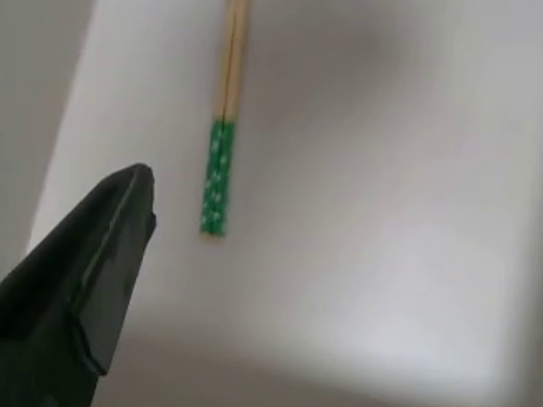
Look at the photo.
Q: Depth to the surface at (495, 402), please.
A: About 0.294 meters
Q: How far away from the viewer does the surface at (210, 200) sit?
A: About 0.333 meters
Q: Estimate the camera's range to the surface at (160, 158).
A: About 0.335 meters
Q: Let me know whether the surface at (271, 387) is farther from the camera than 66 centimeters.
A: No
